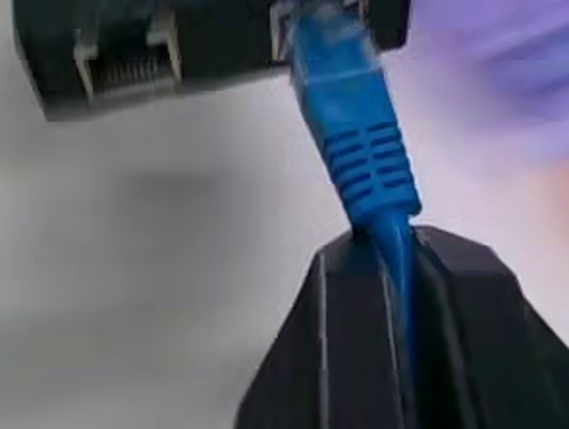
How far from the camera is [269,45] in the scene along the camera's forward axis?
10.6 centimetres

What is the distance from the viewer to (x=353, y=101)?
95mm

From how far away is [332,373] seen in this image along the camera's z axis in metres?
0.07

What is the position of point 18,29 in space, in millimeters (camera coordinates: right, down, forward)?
(-33, -23, 94)

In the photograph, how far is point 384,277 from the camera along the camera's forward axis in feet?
0.26

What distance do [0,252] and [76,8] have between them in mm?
40

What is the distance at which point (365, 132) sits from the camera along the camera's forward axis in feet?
0.31

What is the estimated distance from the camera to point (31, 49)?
0.311 ft

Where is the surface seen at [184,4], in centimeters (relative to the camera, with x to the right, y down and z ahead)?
(-1.3, -2.7, 9.8)

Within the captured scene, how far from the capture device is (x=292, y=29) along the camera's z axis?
103mm

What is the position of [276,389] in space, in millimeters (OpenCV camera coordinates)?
(-1, 15, 67)

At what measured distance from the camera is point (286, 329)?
0.07m

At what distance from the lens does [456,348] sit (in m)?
0.07
